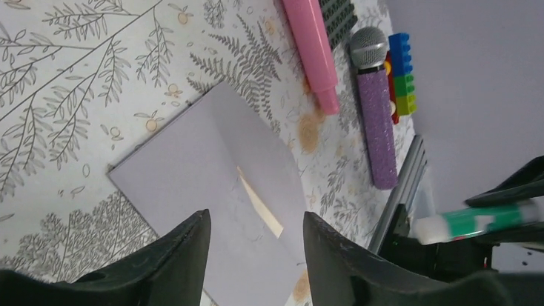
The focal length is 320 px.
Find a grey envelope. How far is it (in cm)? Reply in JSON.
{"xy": [176, 178], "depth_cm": 23.1}
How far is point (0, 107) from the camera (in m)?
0.157
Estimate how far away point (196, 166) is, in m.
0.245
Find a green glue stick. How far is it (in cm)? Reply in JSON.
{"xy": [465, 223], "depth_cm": 20.7}
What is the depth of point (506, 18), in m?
0.527
